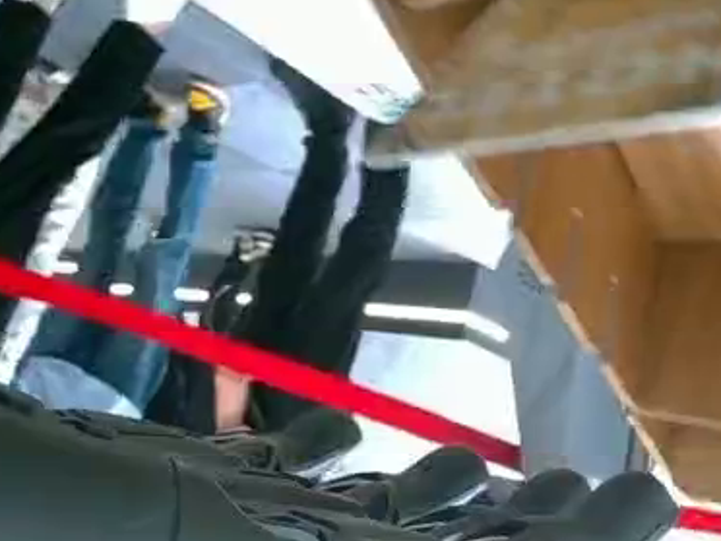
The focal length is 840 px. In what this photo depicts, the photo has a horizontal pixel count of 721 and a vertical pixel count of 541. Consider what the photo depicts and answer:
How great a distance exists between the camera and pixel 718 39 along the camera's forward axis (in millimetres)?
90

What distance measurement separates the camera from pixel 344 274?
1.999 meters

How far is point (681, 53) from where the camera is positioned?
0.298ft

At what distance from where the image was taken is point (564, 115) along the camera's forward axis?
0.094 meters

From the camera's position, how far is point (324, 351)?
1947mm

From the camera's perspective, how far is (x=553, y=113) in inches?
3.73

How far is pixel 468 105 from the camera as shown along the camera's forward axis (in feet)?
0.356

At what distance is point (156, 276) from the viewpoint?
2.466 metres
